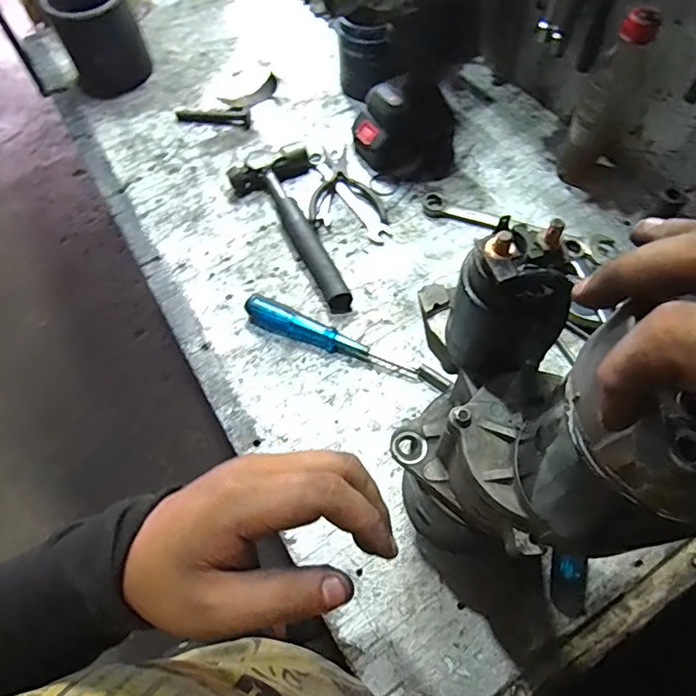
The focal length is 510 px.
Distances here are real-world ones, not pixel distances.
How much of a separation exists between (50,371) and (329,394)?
1370mm

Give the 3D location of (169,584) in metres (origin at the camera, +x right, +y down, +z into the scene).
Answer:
(-0.072, 0.095, 0.204)

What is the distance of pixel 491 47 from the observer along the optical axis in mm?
724

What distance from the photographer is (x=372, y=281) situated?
585 millimetres

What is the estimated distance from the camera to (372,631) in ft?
1.388

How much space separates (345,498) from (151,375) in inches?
60.37

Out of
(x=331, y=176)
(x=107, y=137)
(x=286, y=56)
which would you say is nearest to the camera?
(x=331, y=176)

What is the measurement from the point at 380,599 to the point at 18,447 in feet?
4.971

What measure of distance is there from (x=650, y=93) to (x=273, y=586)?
2.093 ft

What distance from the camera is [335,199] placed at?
2.107 feet

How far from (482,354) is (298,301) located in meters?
0.308

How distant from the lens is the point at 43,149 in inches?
77.51

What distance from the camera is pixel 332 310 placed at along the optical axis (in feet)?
1.864

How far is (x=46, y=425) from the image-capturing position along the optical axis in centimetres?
155.1

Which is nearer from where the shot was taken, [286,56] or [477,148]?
[477,148]

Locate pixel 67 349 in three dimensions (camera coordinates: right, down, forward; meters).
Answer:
(-0.863, 0.004, 1.563)

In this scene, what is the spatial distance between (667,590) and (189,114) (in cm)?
79.2

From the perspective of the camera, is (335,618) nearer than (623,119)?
Yes

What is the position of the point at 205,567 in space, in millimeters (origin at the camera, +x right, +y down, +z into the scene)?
(-57, 87, 202)

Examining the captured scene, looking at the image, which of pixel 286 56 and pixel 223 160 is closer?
pixel 223 160

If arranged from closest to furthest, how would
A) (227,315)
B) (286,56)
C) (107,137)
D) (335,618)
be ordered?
1. (335,618)
2. (227,315)
3. (107,137)
4. (286,56)

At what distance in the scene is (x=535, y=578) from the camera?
43.0 centimetres

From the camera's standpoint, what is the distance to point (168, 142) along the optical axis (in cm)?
70.6
